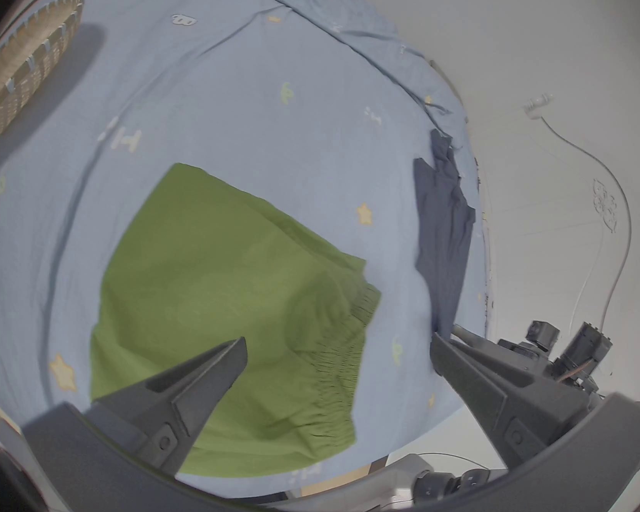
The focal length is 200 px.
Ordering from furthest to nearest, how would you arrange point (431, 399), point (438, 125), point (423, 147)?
point (438, 125), point (423, 147), point (431, 399)

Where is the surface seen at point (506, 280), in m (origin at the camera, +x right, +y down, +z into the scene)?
(0.731, 0.110, 0.586)

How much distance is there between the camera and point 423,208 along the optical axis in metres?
0.401

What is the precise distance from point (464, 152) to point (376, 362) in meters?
0.960

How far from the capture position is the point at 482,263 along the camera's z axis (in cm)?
63.8

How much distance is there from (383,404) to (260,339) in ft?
0.873

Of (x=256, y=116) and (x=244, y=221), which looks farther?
(x=256, y=116)

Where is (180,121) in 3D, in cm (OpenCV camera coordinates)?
(-16.2, -14.8, 17.1)

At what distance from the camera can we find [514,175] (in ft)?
2.019

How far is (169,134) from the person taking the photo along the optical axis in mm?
165

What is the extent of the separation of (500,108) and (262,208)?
146.5 centimetres

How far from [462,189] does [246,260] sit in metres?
0.777

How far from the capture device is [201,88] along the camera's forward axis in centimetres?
18.2

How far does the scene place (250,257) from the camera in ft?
0.553

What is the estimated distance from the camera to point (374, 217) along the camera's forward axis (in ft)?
1.040

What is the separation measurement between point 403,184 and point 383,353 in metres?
0.329

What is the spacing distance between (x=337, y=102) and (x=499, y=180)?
906 millimetres

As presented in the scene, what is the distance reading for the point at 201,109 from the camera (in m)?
0.183

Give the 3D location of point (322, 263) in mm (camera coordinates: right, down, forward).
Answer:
(3, 8, 206)

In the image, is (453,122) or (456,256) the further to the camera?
(453,122)

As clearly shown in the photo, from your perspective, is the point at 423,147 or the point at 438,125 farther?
the point at 438,125

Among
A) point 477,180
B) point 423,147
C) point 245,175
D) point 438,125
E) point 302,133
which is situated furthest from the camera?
point 477,180

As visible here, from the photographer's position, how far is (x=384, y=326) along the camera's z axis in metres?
0.303
